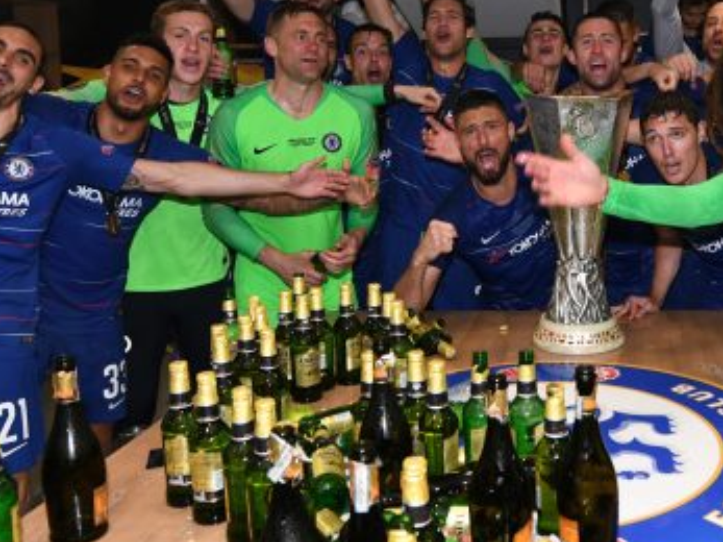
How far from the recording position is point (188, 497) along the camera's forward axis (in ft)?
6.30

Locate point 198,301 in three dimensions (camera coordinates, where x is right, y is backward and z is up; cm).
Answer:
(-60, -395, -12)

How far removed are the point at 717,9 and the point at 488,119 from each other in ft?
4.50

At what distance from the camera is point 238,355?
2.36 meters

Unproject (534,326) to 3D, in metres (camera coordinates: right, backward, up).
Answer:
(0.54, -2.93, -0.17)

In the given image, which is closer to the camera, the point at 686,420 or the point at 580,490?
the point at 580,490

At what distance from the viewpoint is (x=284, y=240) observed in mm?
3723

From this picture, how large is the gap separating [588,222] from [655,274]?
977 millimetres

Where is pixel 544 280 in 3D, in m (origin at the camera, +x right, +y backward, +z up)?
(0.66, -3.35, -0.03)

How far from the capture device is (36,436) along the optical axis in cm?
335

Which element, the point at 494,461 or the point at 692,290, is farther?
the point at 692,290

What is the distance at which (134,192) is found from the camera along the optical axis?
3.45m

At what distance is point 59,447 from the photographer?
1.89 meters

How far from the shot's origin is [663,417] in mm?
2081

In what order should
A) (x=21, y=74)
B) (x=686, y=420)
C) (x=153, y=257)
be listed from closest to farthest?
(x=686, y=420), (x=21, y=74), (x=153, y=257)

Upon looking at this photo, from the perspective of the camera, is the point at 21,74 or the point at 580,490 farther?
the point at 21,74

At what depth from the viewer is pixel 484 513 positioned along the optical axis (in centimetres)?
165

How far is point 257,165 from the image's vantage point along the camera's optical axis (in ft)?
12.5

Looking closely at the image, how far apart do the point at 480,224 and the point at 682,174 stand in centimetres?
72

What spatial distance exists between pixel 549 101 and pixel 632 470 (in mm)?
1203

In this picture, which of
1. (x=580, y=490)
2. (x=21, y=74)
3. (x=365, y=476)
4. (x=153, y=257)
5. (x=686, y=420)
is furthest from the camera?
(x=153, y=257)

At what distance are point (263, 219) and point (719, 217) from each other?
178 centimetres

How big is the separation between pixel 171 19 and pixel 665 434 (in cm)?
281
